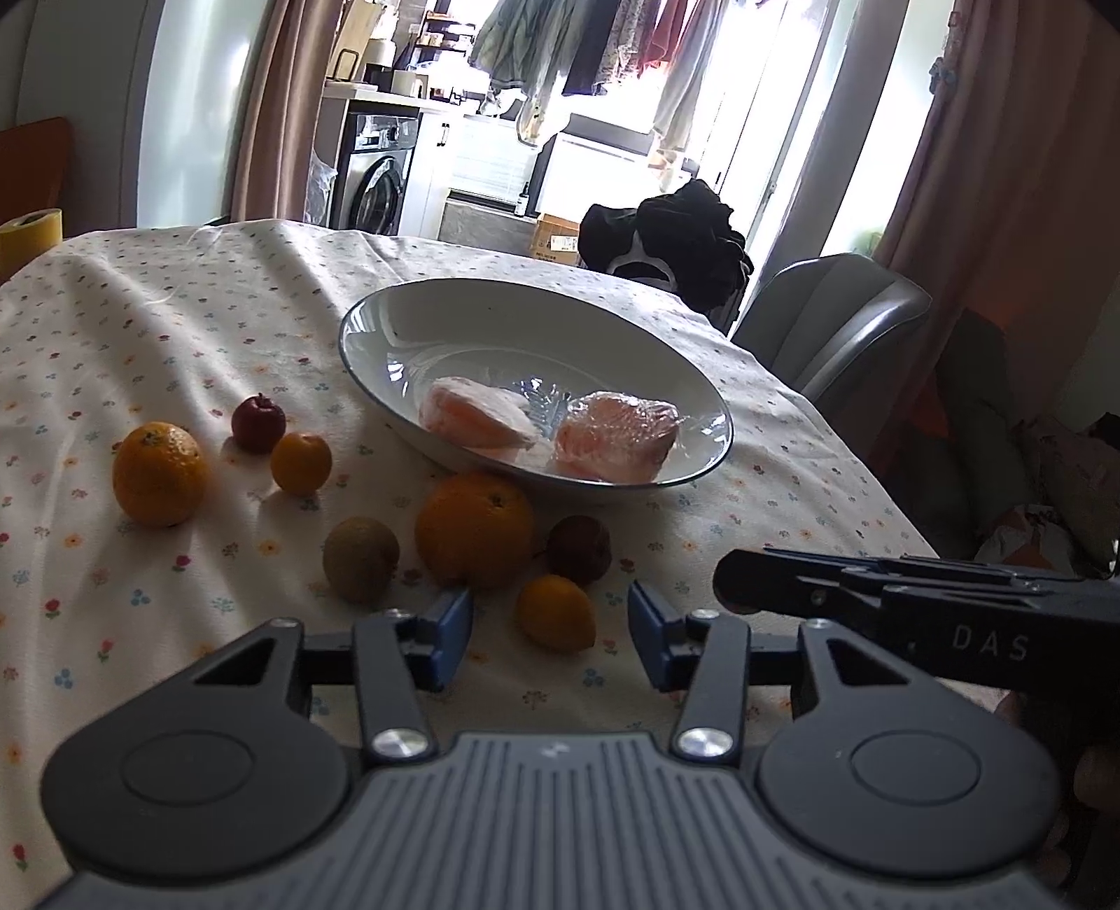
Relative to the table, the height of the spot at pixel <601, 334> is 3 cm.
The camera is 15 cm above the table.
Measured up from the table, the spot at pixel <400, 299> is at 3 cm.
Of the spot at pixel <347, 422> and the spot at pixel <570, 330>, the spot at pixel <347, 422> is lower.
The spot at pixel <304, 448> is 2 cm above the table.
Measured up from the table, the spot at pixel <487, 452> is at 4 cm.
